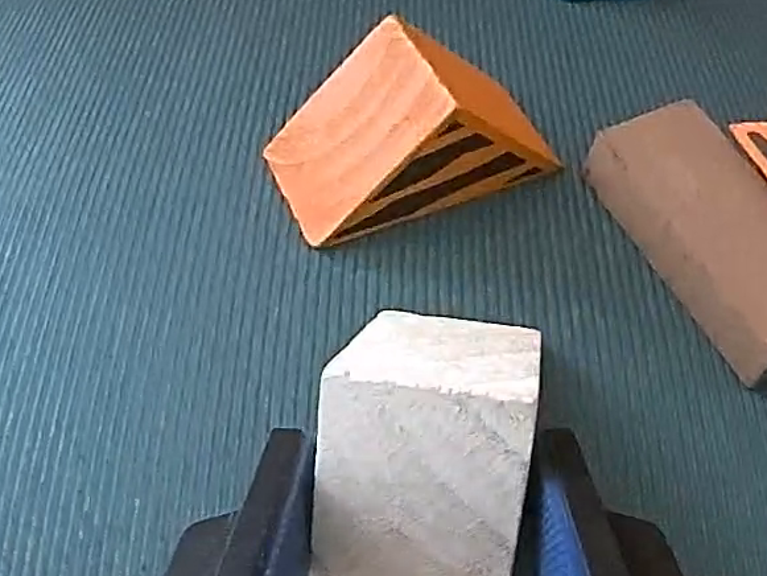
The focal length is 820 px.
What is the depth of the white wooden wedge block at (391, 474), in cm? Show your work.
True span: about 2.9 cm
Opposite edges: (314, 465), (526, 491)
Span in the image = sqrt((526 - 314)^2 + (491 - 465)^2) = 214 px
Distance = focal length * true span / span in the image = 820 * 2.9 / 214 = 11.1 cm
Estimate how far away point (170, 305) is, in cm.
14.9
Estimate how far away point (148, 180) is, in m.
0.17
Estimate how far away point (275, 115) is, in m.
0.18
